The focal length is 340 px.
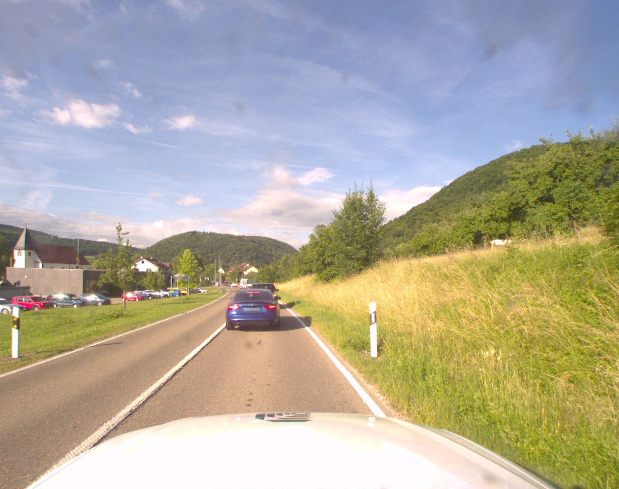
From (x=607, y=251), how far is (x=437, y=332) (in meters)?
4.05

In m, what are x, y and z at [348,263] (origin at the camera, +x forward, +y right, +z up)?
(28.20, 3.05, -1.65)

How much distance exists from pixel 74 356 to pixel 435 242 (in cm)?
4784

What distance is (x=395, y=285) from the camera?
1389cm

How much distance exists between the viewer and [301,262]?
65.7 m

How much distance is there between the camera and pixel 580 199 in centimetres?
2265

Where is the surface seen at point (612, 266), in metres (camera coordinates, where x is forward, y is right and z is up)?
(7.51, 6.09, -0.48)

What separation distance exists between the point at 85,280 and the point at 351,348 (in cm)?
6499

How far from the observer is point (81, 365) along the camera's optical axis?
600cm

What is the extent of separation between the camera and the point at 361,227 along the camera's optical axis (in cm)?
2830

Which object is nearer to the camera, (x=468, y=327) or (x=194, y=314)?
(x=468, y=327)

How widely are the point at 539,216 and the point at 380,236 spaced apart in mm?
10031

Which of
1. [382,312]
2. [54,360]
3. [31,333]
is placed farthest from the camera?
[31,333]

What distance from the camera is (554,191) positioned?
23934mm

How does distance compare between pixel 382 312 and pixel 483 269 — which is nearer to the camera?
pixel 382 312

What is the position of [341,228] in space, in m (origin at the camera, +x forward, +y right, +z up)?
(27.92, 2.39, 1.15)

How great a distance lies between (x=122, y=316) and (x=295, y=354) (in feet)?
50.9

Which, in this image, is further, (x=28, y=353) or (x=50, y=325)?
(x=50, y=325)

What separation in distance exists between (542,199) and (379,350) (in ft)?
82.8

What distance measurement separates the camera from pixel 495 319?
6.94m

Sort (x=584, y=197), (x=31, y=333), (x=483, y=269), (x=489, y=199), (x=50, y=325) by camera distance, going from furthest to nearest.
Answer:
1. (x=489, y=199)
2. (x=584, y=197)
3. (x=50, y=325)
4. (x=31, y=333)
5. (x=483, y=269)

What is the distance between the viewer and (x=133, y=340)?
345 inches

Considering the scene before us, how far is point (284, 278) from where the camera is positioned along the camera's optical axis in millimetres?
67859
